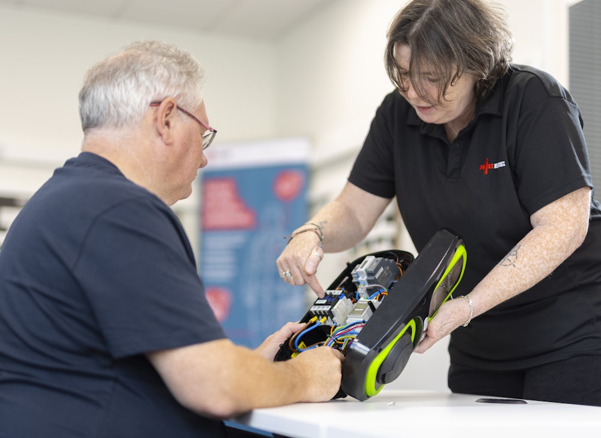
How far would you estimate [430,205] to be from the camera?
1660 mm

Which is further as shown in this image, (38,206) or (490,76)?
(490,76)

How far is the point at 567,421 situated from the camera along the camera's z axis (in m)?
1.05

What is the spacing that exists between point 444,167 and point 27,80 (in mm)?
4467

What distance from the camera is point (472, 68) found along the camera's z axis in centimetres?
152

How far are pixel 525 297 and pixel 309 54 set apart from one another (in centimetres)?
429

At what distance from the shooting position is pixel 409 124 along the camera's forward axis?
5.74 ft

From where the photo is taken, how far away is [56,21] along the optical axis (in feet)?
17.5

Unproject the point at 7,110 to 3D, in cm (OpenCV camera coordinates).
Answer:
(-227, -84, 513)

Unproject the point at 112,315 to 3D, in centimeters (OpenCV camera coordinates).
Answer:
(-27, 14, 93)

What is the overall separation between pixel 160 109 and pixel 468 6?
2.60 ft

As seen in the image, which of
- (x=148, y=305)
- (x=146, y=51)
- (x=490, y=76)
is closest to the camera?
(x=148, y=305)

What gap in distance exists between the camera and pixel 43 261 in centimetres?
99

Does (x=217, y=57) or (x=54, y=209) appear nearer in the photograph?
(x=54, y=209)

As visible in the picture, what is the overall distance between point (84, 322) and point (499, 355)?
102cm

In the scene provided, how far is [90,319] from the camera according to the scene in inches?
38.6

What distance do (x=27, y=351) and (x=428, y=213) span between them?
1023 mm

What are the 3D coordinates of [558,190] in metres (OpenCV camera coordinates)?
(0.55, -0.06, 1.42)

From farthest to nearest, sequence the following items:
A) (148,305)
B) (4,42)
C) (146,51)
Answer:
(4,42), (146,51), (148,305)

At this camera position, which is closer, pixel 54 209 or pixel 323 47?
pixel 54 209

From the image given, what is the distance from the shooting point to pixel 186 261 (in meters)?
1.01

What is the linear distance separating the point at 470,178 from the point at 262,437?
2.53ft

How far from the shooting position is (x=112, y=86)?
3.86 ft
